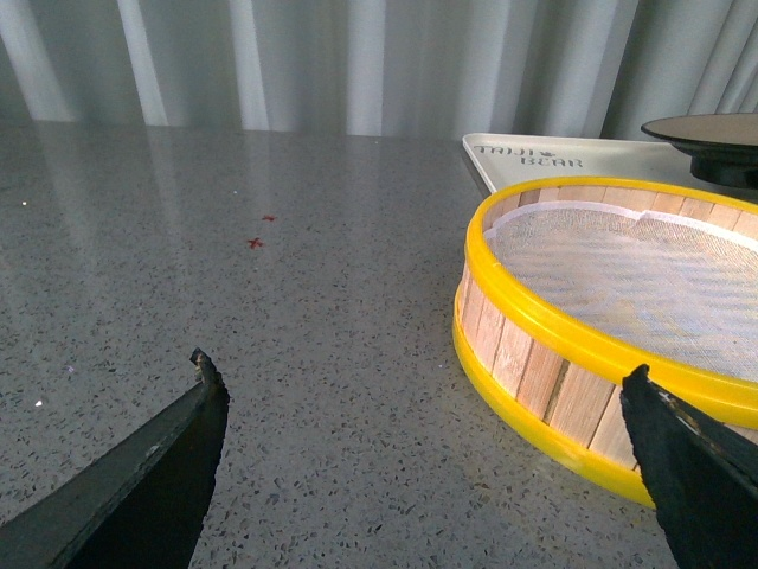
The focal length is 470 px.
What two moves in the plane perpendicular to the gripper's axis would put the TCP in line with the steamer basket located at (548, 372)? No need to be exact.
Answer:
Right by 6 cm, then down by 6 cm.
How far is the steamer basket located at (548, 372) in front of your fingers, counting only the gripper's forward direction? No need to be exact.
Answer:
Approx. 7 cm.
